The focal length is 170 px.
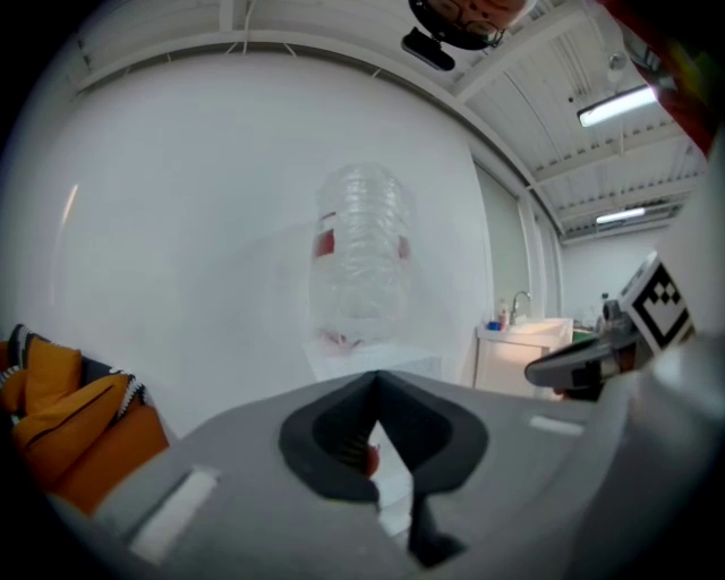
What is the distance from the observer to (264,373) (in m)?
0.493

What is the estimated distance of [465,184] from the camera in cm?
108.0

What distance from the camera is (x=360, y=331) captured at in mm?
363

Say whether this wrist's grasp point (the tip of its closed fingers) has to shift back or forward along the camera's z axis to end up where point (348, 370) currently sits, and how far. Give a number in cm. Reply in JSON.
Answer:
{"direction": "forward", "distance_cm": 20.7}

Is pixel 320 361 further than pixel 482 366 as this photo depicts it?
No

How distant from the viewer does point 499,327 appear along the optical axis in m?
0.888

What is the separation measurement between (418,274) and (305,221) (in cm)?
55.6

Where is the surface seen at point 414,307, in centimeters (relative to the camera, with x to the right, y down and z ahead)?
(21.6, 9.1, 78.2)

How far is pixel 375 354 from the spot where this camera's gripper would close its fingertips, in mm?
292

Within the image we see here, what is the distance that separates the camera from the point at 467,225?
40.18 inches

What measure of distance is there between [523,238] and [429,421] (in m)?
2.730

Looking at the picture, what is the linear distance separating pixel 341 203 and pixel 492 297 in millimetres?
1222

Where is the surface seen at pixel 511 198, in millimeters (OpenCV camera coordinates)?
(1931, -1206, 1745)

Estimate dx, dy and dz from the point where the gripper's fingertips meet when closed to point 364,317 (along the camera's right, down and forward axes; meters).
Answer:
(-0.016, 0.008, 0.242)

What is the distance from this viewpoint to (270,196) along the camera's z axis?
0.545 metres

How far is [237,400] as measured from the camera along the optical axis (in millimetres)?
444

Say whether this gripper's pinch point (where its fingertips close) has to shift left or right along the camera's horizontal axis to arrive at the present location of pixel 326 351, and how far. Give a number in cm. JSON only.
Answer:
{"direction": "left", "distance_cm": 9.9}

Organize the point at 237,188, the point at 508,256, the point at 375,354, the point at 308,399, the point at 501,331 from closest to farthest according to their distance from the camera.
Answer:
the point at 308,399, the point at 375,354, the point at 237,188, the point at 501,331, the point at 508,256

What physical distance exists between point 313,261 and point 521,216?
9.466 ft

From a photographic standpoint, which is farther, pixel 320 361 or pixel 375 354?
pixel 375 354

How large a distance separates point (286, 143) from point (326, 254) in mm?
656

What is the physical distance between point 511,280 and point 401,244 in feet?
5.387

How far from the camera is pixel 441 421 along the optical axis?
0.056 meters

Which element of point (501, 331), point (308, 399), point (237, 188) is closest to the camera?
point (308, 399)

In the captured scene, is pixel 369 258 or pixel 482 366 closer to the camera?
pixel 369 258

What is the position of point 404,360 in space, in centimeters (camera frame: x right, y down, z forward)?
(8.6, 16.9, 37.4)

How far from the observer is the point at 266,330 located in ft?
1.681
